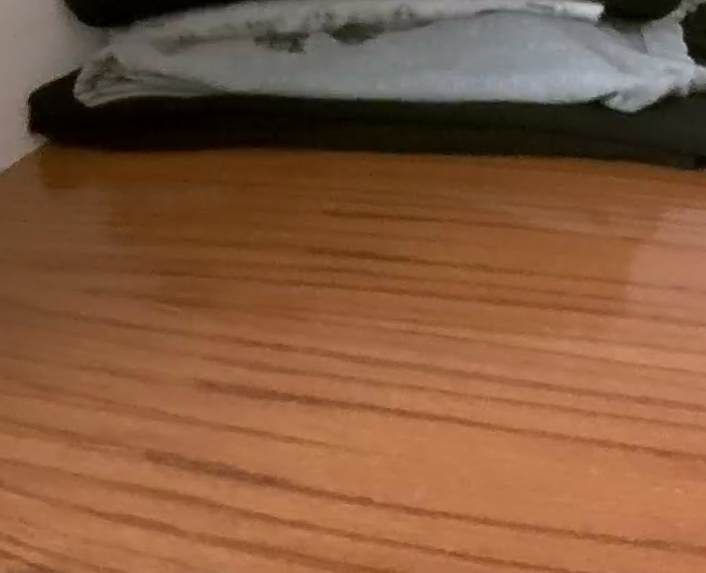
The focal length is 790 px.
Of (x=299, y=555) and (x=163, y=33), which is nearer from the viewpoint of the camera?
(x=299, y=555)

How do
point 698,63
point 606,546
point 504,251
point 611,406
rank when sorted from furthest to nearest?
point 698,63
point 504,251
point 611,406
point 606,546

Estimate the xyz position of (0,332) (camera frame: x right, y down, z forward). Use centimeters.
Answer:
(-12.9, 1.3, 27.3)

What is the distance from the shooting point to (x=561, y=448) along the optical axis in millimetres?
189

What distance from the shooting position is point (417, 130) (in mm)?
370

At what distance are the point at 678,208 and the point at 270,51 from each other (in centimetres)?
23.3

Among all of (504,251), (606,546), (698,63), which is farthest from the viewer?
(698,63)

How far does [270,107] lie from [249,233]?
0.348ft

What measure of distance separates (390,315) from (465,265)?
3.8 centimetres

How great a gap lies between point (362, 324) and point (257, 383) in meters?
0.04

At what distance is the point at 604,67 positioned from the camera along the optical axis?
1.116ft

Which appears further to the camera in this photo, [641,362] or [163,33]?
[163,33]

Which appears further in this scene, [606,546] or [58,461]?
[58,461]

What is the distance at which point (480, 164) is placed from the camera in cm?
35.2

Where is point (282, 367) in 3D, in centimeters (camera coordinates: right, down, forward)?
(-2.0, 2.3, 23.2)

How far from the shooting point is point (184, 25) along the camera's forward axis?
44.3 cm

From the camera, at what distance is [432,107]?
1.197 feet

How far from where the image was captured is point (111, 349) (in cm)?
25.2

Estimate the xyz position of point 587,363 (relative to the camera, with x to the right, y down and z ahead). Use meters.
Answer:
(0.065, 0.021, 0.217)

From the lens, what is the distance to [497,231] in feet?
0.96

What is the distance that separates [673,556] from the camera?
0.505 feet

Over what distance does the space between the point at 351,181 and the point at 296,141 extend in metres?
0.06

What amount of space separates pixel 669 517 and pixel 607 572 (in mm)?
22
